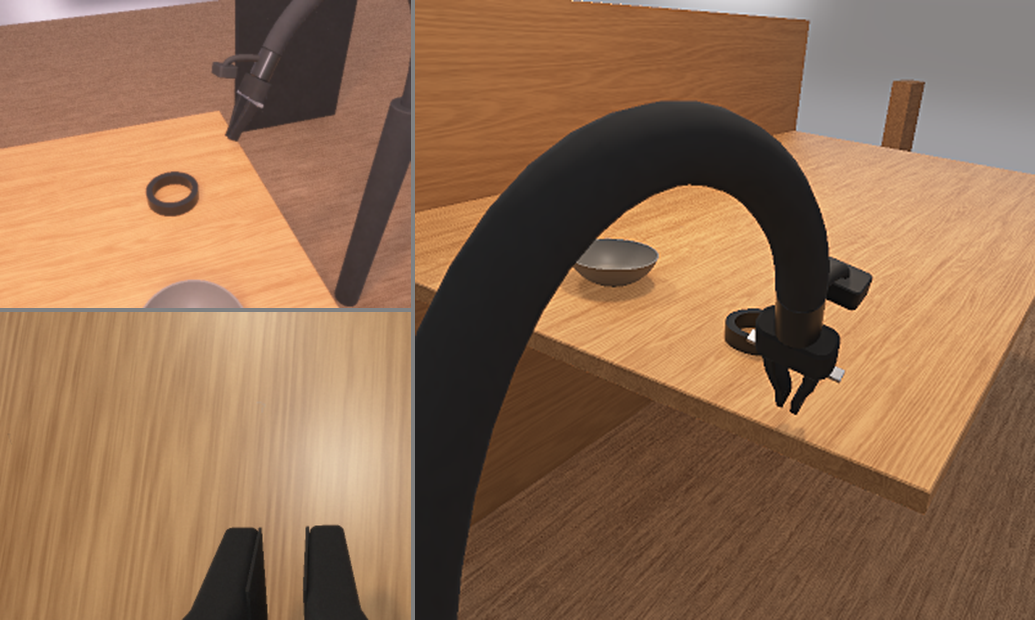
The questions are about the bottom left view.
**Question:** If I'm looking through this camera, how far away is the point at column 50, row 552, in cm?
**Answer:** 18.6

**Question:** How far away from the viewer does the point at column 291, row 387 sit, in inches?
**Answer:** 6.6

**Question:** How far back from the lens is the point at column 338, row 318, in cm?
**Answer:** 16.7

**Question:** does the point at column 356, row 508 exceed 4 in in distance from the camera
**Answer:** yes

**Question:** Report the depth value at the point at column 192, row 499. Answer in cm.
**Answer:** 17.4

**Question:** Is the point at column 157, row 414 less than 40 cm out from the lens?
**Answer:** yes

